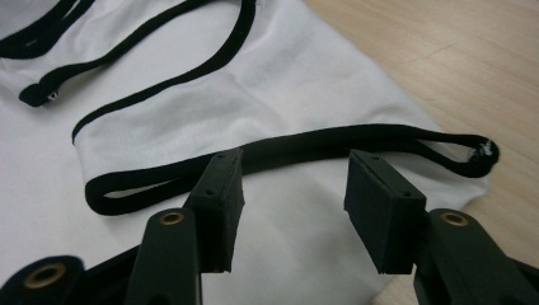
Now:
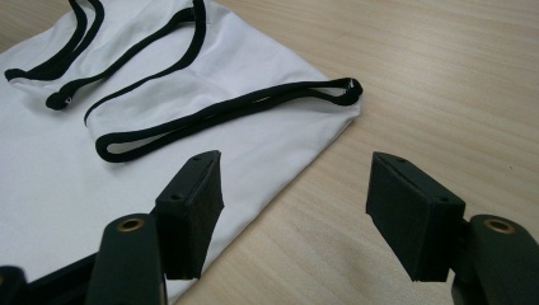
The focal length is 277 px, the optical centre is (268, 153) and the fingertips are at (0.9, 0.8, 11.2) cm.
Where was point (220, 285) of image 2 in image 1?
out of view
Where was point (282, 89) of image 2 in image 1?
[373, 135]
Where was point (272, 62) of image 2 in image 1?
[352, 83]
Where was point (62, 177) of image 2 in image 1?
[37, 218]
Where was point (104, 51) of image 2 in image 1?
[109, 23]
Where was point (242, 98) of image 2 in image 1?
[309, 138]
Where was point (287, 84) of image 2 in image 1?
[379, 126]
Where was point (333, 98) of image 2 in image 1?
[451, 163]
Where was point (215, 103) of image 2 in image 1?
[267, 138]
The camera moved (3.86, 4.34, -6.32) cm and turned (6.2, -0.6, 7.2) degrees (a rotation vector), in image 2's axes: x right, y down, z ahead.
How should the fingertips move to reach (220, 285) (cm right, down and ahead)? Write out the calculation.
Same point in image 1: out of view, so can't triangulate
Depth ≈ 14.1 cm
Right of the camera = (x - centre x) × depth / focal length = (220 - 268) × 14.1 / 277 = -2.4 cm
Down from the camera = (y - centre y) × depth / focal length = (285 - 153) × 14.1 / 277 = 6.7 cm
From the fingertips = (right, down, depth) - fingertips = (-2.4, 6.7, 14.1) - (0.9, 0.8, 11.2) = (-3.3, 5.9, 2.9) cm
If I closed now, would that point be between the fingertips? no
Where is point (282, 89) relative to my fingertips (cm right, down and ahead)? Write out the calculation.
Same point in image 1: (373, 135)
Lens distortion: small
Without the rotation = (373, 135) rotated by (-6.2, 0.6, -7.2) degrees = (375, 152)
Parallax in x = 375 - 282 = 93 px
Pixels from centre = 375 - 268 = 107 px
Depth = (focal length × move right - pixels from centre × move ahead) / parallax = (277 × 3.86 - 107 × (-6.32)) / 93 = (1069.22 - (-676.24)) / 93 = 1745.46 / 93 = 18.8 cm
Right of the camera = (x - centre x) × depth / focal length = (282 - 268) × 18.8 / 277 = 1.0 cm
Down from the camera = (y - centre y) × depth / focal length = (89 - 153) × 18.8 / 277 = -4.3 cm
From the fingertips = (right, down, depth) - fingertips = (1.0, -4.3, 18.8) - (0.9, 0.8, 11.2) = (0.1, -5.1, 7.6) cm
If I closed now, would that point be between the fingertips? no
